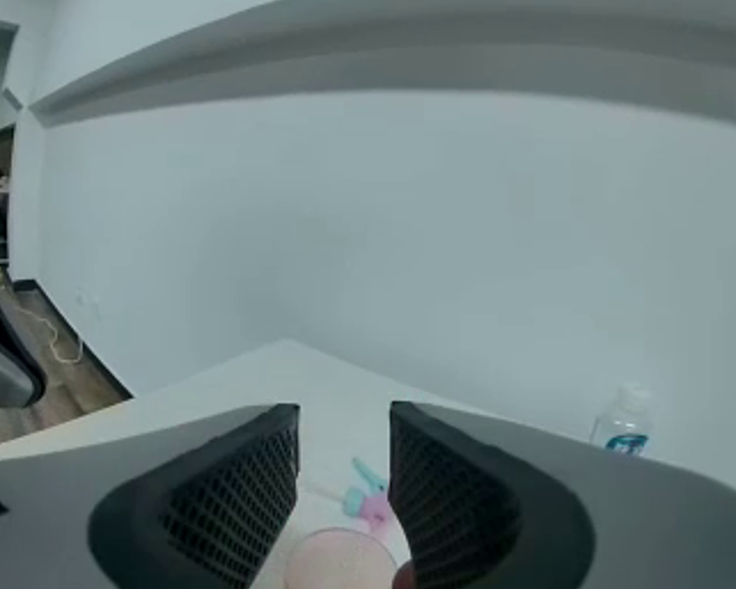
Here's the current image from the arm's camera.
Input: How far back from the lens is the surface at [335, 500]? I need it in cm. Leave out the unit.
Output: 39.1
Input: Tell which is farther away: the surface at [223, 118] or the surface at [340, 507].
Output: surface at [223, 118]
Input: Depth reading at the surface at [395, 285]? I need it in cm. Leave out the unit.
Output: 71.0
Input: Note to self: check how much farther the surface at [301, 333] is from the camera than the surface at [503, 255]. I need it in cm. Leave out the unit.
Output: 25.1
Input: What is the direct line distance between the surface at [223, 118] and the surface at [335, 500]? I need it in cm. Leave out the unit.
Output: 99.3
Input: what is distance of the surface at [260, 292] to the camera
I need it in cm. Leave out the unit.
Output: 90.2
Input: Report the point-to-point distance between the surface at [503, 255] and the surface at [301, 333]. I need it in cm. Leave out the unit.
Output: 50.4
